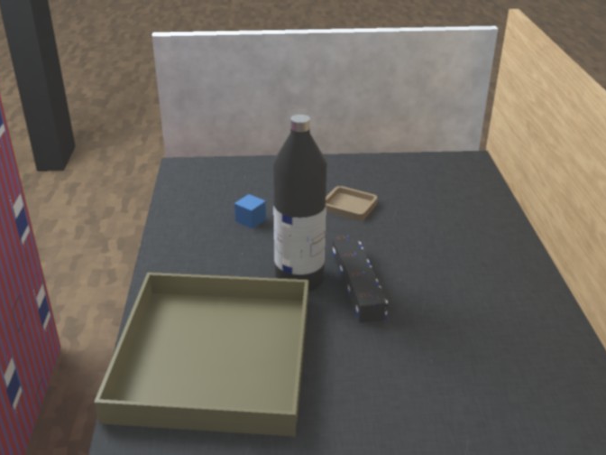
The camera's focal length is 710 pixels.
Looking at the cube at (250, 211) and point (250, 348), the one further back is the cube at (250, 211).
From the look of it, point (142, 389) is 1.04 m from the camera.
The cube at (250, 211) and the tray at (209, 356) are 0.37 m apart.
From the lens, the bottle at (299, 206) is about 1.14 m away.
Between the tray at (209, 356) and point (545, 266), the greater distance from the camera belongs to point (545, 266).
Behind point (283, 309), at a greater camera distance, sits point (52, 155), by 1.61 m.
